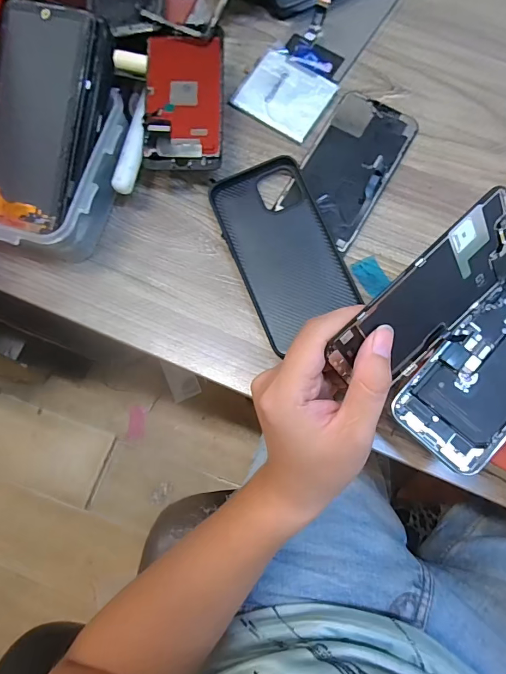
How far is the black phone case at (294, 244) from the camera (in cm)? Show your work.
Opposite edges: (244, 170), (315, 317)
True span ≈ 13.5 cm
Span in the image = √((315 - 244)² + (317 - 170)²) = 163 px
Focal length ≈ 400 px
Depth = focal length × true span / span in the image = 400 × 13.5 / 163 = 33.1 cm
